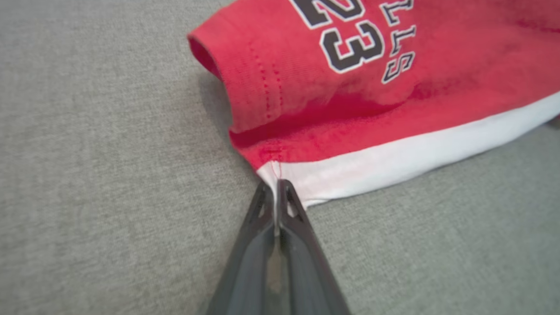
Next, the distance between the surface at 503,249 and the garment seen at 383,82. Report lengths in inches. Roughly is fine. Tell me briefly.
Estimated: 4 inches.
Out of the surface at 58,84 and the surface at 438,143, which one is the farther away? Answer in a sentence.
I think the surface at 438,143.
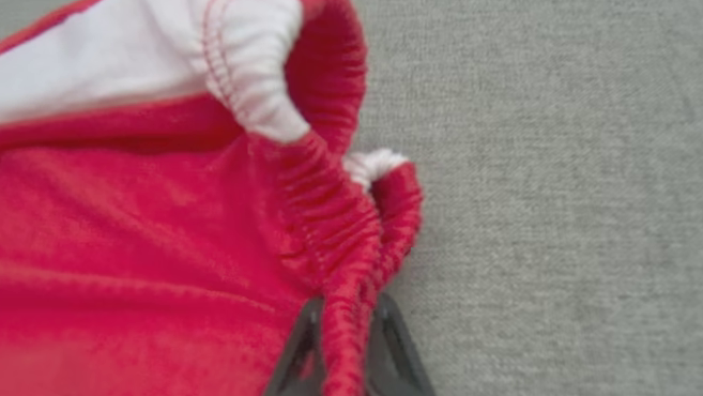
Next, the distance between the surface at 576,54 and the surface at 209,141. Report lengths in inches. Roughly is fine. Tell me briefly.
Estimated: 4 inches.
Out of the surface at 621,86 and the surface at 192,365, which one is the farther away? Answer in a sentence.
I think the surface at 621,86.
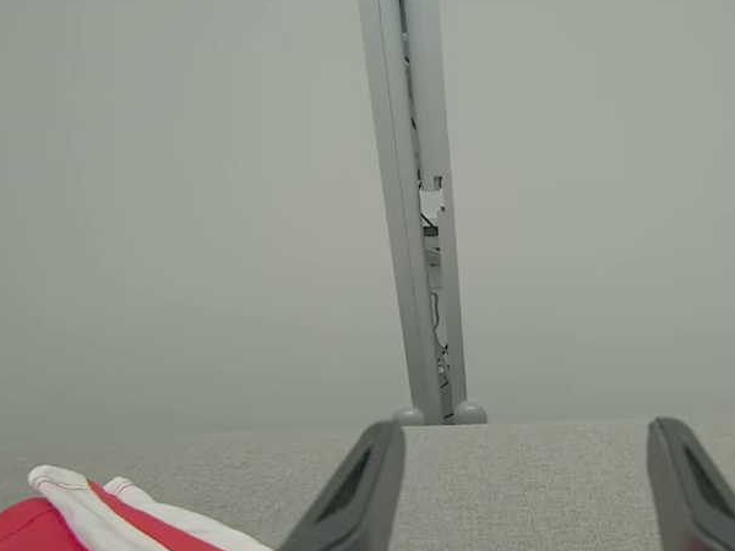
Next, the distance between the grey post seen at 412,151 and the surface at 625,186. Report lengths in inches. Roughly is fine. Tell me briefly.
Estimated: 9 inches.
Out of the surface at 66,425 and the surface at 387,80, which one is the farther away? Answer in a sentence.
I think the surface at 66,425.
